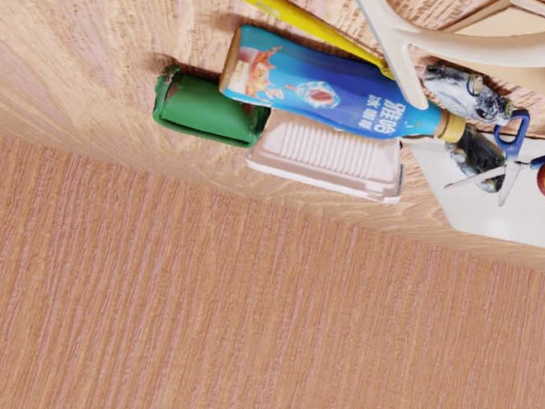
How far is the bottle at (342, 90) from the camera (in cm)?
66.9
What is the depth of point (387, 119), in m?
0.717
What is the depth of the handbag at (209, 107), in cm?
87.8
